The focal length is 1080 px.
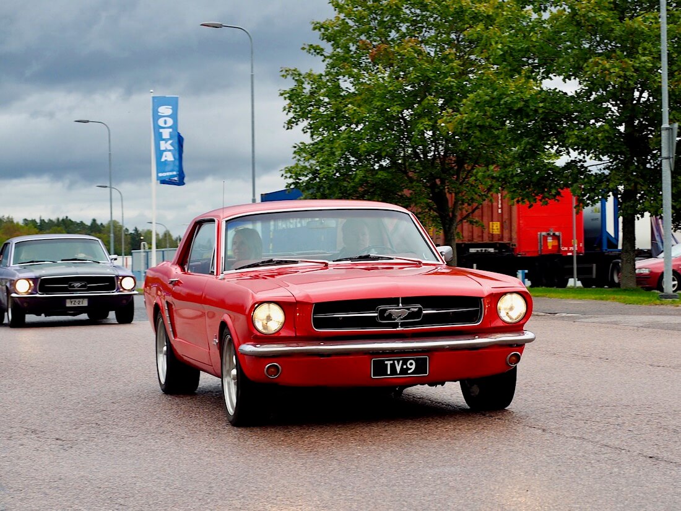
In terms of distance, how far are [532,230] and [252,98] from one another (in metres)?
11.1

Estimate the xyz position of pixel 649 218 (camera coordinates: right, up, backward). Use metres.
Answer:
(10.53, 1.25, -36.94)

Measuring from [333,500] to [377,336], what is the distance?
186 centimetres

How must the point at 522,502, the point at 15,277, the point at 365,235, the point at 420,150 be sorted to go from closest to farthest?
the point at 522,502 → the point at 365,235 → the point at 15,277 → the point at 420,150

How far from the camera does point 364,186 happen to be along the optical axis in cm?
3844

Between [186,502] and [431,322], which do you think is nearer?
[186,502]

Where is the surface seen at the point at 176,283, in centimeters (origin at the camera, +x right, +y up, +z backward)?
(-130, -23, -858)

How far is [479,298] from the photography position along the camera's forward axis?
679cm

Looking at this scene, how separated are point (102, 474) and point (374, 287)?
1.96 meters

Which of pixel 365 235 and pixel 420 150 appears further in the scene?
pixel 420 150

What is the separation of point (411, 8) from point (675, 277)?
14773 millimetres

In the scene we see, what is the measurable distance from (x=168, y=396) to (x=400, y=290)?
10.2ft

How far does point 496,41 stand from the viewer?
30.8 metres

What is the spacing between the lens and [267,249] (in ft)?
25.4

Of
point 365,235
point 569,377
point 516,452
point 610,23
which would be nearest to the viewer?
point 516,452

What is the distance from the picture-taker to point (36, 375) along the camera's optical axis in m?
10.8

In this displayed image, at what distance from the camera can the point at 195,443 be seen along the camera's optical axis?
6547 millimetres

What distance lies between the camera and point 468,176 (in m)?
39.1

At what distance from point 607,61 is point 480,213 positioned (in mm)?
12732

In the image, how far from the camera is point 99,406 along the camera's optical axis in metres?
8.35

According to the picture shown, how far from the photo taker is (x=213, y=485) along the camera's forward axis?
207 inches

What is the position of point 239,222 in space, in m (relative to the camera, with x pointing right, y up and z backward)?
(-0.74, 0.24, -7.95)

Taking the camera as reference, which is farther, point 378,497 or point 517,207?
point 517,207
